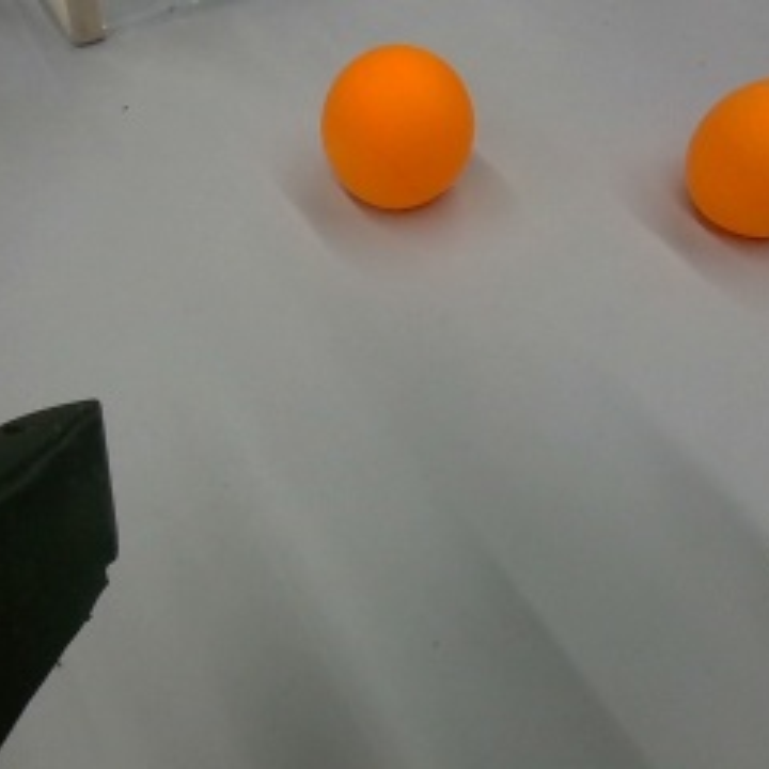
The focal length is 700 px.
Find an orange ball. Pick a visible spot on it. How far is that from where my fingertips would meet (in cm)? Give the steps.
Where the fingertips would meet: pixel (444, 424), depth ≈ 11.2 cm
Orange ball: pixel (398, 120), depth ≈ 16.6 cm
Ahead = object depth − fingertip depth = 16.6 − 11.2 = 5.4 cm
Right of the fingertips ≈ -0.7 cm
Down from the fingertips ≈ -6.9 cm
Distance = √(ahead² + right² + down²) = √(5.4² + (-0.7)² + (-6.9)²) = 8.8 cm
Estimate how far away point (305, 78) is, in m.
0.222
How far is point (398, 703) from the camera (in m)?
0.124
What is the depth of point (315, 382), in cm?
16.0
